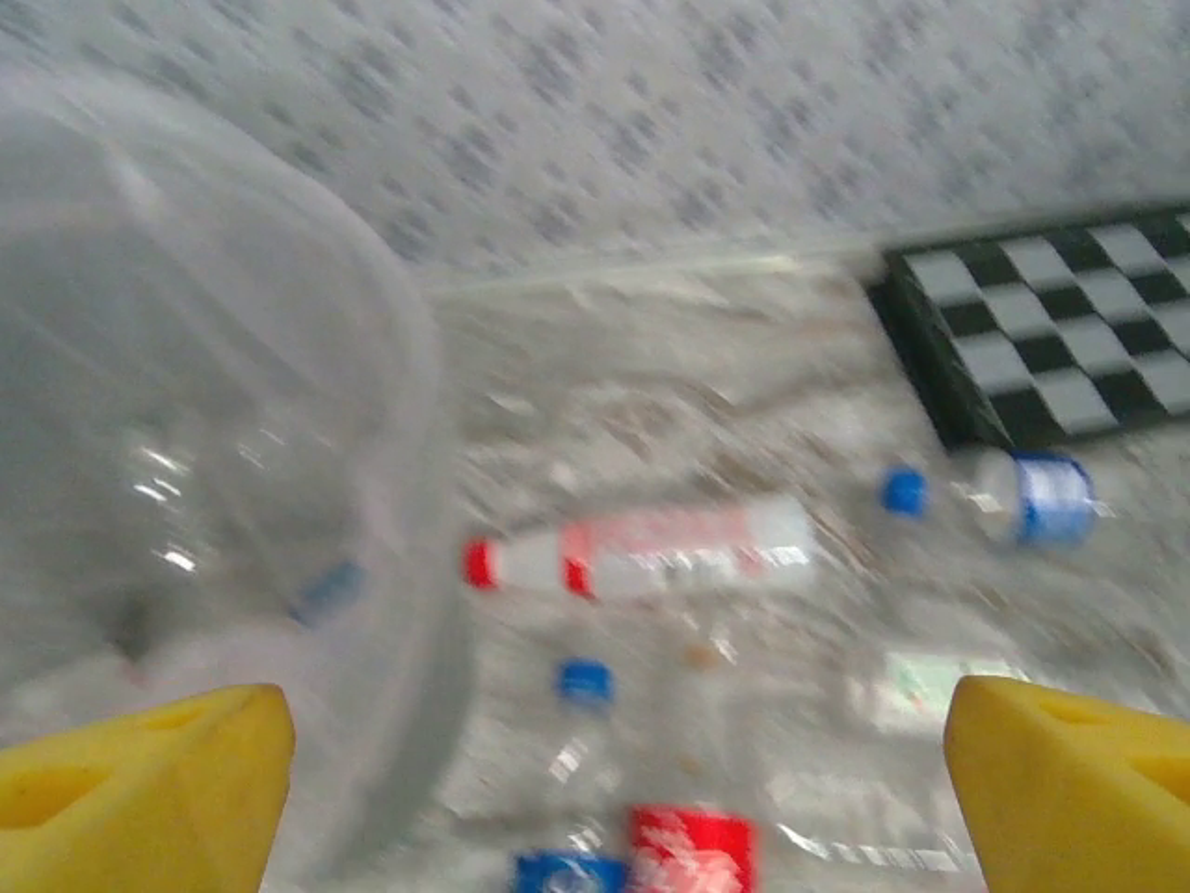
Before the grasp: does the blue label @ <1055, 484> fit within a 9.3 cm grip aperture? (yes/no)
yes

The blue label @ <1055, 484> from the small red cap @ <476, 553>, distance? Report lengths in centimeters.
~35.5 cm

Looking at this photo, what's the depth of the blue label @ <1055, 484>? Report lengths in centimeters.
~44.2 cm

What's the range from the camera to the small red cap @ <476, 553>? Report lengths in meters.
~0.442 m

